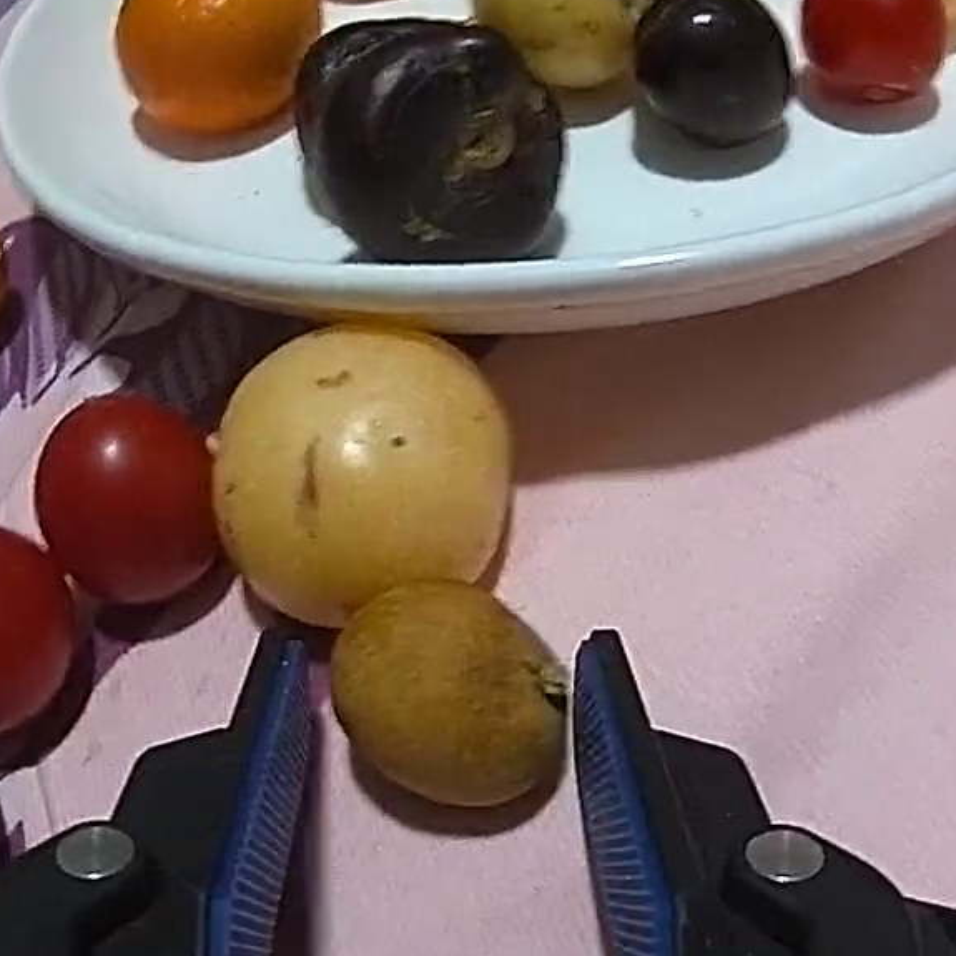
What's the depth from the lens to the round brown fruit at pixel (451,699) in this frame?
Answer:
0.11 metres.
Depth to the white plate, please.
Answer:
0.13 metres.
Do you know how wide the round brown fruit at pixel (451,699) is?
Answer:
0.03 metres.
